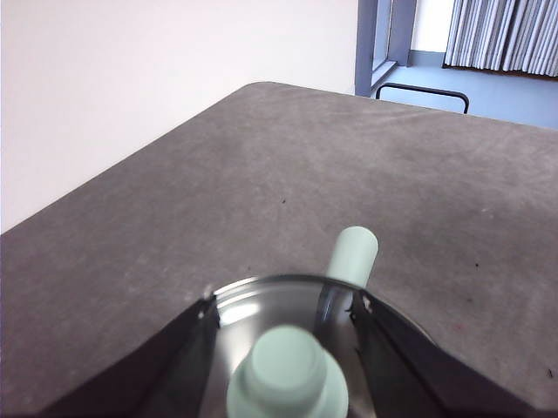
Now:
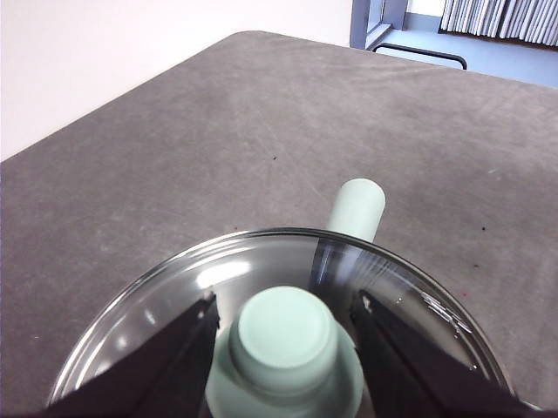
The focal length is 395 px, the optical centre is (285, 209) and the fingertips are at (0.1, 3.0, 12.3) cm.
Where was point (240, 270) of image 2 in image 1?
[253, 311]
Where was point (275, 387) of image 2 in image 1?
[282, 405]
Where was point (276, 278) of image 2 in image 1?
[284, 318]
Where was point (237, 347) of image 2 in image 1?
[250, 374]
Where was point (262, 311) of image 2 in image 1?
[271, 347]
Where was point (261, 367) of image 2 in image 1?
[268, 389]
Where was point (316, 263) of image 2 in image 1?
[321, 303]
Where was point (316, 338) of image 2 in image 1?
[312, 367]
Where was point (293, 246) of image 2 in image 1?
[299, 289]
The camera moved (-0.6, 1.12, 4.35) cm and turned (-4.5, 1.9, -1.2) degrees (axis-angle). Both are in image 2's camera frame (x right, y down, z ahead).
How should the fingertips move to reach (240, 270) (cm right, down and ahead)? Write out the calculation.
In image 1: (253, 311)
Lens distortion: small
Without the rotation = (253, 311) rotated by (4.5, -1.9, 1.2) degrees = (239, 278)
Parallax in y = 278 - 270 = 8 px, too small to triangulate
Estimated depth ≈ 19.0 cm
Right of the camera = (x - centre x) · depth / focal length = (240 - 285) · 19.0 / 395 = -2.2 cm
Down from the camera = (y - centre y) · depth / focal length = (270 - 209) · 19.0 / 395 = 2.9 cm
Offset = (right, down, depth) - fingertips = (-2.2, 2.9, 19.0) - (0.1, 3.0, 12.3) = (-2.3, -0.1, 6.7) cm
Between the fingers? no
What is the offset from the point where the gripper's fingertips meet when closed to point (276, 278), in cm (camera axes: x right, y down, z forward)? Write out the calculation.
In image 1: (284, 318)
Lens distortion: small
Without the rotation = (284, 318) rotated by (4.5, -1.9, 1.2) degrees = (269, 285)
Parallax in x = 269 - 276 = -7 px, too small to triangulate
Estimated depth ≈ 19.0 cm
Right of the camera = (x - centre x) · depth / focal length = (276 - 285) · 19.0 / 395 = -0.4 cm
Down from the camera = (y - centre y) · depth / focal length = (278 - 209) · 19.0 / 395 = 3.3 cm
Offset = (right, down, depth) - fingertips = (-0.4, 3.3, 19.0) - (0.1, 3.0, 12.3) = (-0.5, 0.3, 6.7) cm
Between the fingers? no
